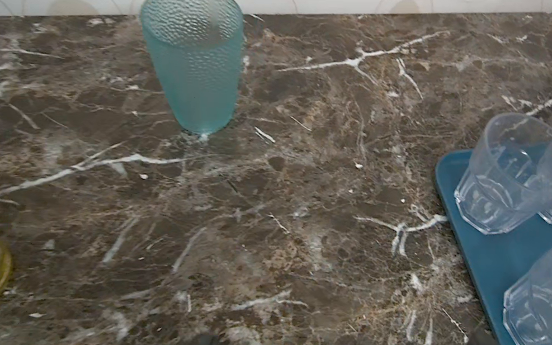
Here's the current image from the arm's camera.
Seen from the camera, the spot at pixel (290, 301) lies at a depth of 32.1 centimeters.
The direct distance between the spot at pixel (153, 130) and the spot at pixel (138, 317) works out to 16.6 centimeters.
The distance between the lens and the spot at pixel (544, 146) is 32.2 centimeters.
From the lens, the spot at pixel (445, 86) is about 46.2 centimeters away.
